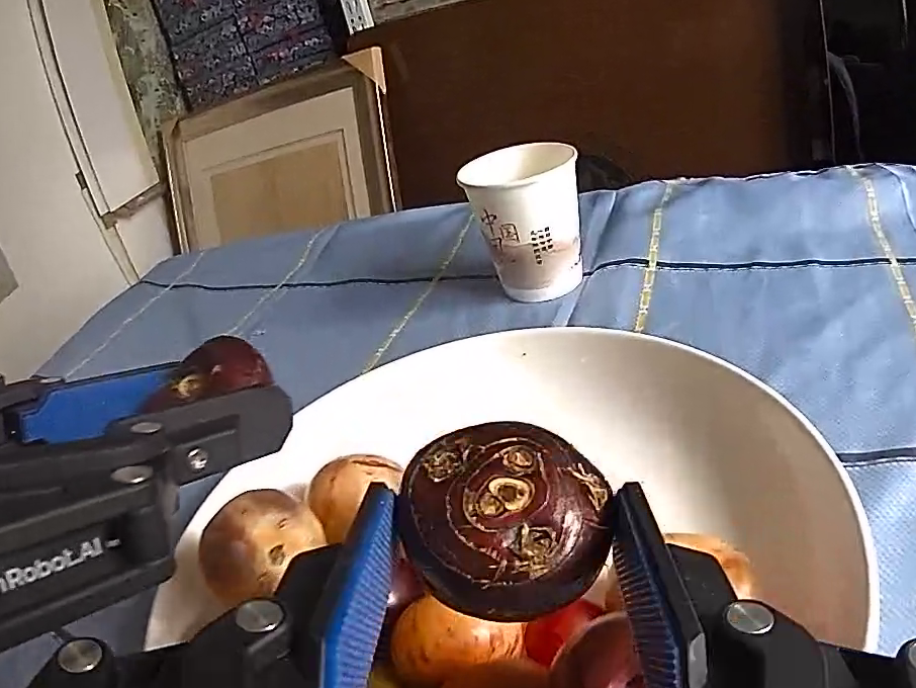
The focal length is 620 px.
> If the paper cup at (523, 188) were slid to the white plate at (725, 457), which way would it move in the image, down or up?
Down.
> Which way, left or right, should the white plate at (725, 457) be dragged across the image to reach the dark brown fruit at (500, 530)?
Left.
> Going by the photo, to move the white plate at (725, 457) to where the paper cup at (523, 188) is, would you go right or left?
Left.
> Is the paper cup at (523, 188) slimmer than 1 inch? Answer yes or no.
No.
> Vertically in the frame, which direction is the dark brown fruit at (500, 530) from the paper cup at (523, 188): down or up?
Down.
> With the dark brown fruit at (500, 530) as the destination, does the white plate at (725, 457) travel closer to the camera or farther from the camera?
Closer.
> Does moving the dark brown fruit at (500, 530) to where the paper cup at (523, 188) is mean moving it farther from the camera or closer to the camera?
Farther.
